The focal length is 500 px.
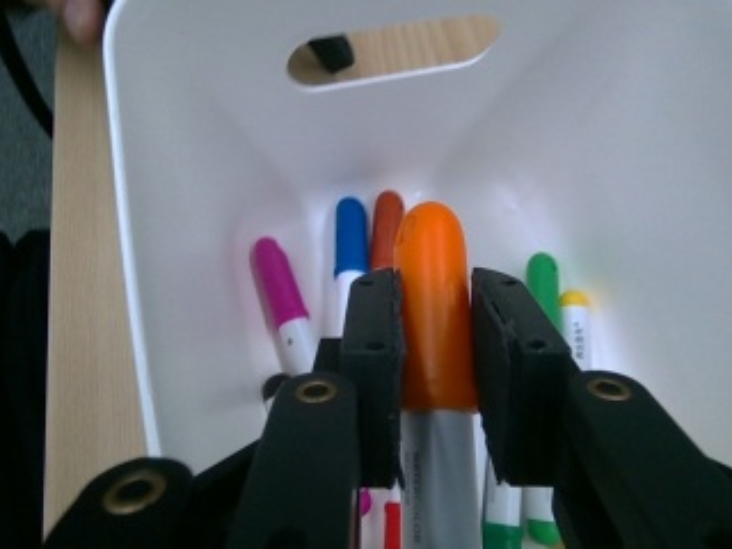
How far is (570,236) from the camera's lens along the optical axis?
253 millimetres

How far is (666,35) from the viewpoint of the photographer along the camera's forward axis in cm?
16.8

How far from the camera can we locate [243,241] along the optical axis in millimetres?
237

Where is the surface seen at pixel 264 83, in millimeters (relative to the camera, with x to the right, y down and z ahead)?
(-37, -70, 183)

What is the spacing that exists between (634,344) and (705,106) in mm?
113

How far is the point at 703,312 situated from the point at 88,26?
11.05 inches

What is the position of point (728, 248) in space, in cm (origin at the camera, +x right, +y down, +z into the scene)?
(12.9, -0.9, 17.0)

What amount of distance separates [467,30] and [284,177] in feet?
0.611

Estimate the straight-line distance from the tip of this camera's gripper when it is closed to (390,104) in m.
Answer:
0.128

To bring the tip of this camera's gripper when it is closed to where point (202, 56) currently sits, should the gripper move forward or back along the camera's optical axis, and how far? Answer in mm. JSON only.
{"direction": "forward", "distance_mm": 48}

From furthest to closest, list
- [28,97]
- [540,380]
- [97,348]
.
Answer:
[28,97] → [97,348] → [540,380]

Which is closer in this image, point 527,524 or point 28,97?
point 527,524

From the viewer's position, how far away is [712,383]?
0.191 meters

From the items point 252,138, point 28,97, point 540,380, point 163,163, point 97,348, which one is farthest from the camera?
point 28,97

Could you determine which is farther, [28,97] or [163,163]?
[28,97]

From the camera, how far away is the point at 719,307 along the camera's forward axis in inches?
7.07

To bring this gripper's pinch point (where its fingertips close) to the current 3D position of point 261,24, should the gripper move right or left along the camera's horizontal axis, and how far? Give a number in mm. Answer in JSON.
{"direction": "left", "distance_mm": 48}

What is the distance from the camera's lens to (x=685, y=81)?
16.8cm

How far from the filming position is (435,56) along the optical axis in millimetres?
323

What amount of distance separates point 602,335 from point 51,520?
0.263 metres

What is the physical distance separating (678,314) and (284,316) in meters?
0.170

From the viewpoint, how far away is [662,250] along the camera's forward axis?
20.0cm

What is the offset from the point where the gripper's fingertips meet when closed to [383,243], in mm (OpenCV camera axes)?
(-6, -22, 136)

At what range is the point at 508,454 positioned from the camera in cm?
7.2

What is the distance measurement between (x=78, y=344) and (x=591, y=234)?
252 millimetres

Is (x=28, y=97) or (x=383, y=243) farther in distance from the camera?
(x=28, y=97)

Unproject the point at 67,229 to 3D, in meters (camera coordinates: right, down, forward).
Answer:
(-0.153, -0.023, 0.262)
